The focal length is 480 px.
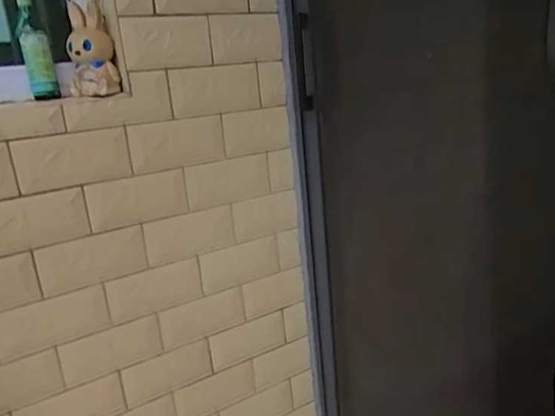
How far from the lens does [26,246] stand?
915 millimetres

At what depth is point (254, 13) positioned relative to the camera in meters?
1.003

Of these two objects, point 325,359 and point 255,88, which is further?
point 325,359

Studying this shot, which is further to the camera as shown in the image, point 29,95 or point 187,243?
point 187,243

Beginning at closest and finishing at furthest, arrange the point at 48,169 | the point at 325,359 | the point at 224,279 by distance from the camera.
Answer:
the point at 48,169, the point at 224,279, the point at 325,359

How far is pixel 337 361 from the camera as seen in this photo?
1.338 meters

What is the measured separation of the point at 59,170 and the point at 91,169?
54 mm

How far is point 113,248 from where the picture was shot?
998 mm

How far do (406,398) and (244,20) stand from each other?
0.980m

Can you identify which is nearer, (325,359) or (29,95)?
(29,95)

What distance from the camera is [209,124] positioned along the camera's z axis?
103.0 cm

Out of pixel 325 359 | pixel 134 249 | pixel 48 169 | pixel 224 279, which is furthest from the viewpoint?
pixel 325 359

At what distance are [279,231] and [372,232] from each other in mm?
234

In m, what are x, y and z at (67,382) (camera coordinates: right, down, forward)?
(-0.424, 0.352, 1.005)

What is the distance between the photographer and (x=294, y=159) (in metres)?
1.179

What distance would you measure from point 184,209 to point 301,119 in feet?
1.088

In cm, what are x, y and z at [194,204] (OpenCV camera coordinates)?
(-18.1, -0.8, 106.0)

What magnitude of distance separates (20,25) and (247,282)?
710 mm

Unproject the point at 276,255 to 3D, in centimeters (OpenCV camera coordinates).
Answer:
(-0.1, 11.8, 120.3)

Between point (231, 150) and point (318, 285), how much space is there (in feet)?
1.546

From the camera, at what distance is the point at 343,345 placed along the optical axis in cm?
132.9

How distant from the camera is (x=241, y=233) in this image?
1.134 metres

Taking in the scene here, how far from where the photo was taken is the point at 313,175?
119.6cm
